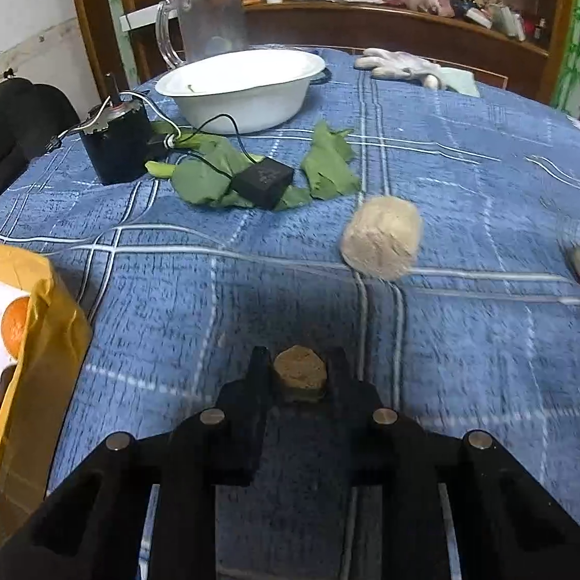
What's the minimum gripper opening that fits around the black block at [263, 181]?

2.8 cm

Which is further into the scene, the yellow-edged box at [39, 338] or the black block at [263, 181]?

the black block

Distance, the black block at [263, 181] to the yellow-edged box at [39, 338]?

14.0 cm

